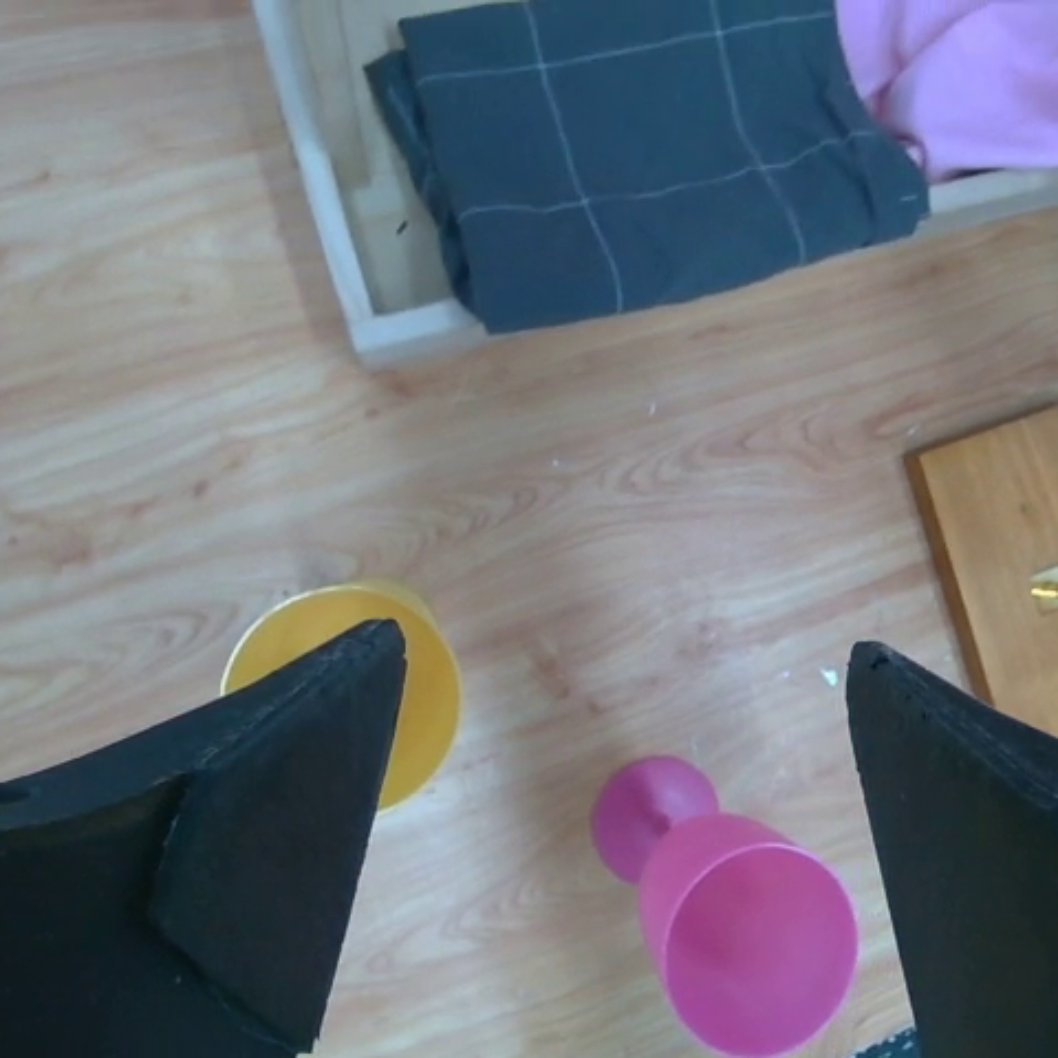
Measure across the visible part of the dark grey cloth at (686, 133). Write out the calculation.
Real span ≈ 23.7 cm
Edges: (417, 183), (857, 102)
Span in pixels = √((857 − 417)² + (183 − 102)²) = 447 px
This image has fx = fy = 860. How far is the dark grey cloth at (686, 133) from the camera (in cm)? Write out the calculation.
Distance from the camera = focal length × real span / span in pixels = 860 × 23.7 / 447 = 45.6 cm
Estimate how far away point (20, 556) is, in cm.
42.9
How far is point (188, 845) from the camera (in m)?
0.078
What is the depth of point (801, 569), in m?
0.515
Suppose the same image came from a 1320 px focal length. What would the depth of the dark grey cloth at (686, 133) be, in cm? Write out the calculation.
Distance from the camera = focal length × real span / span in pixels = 1320 × 23.7 / 447 = 70.0 cm
